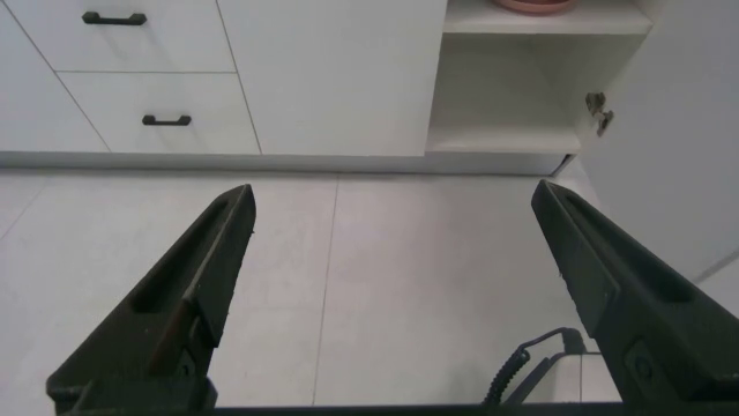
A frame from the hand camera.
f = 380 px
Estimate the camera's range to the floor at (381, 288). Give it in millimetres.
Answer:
787 millimetres.
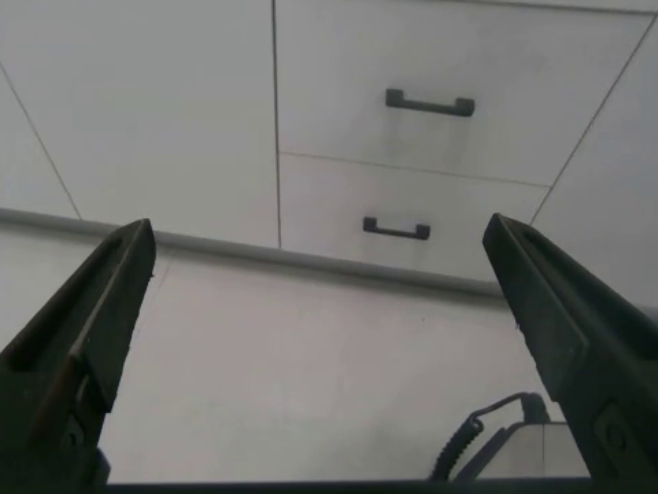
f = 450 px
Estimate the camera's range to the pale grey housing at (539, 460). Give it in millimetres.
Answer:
472 millimetres.
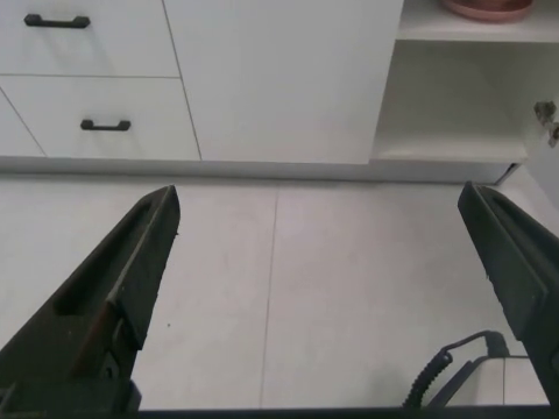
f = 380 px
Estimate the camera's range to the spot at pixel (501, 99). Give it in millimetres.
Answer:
961 millimetres.
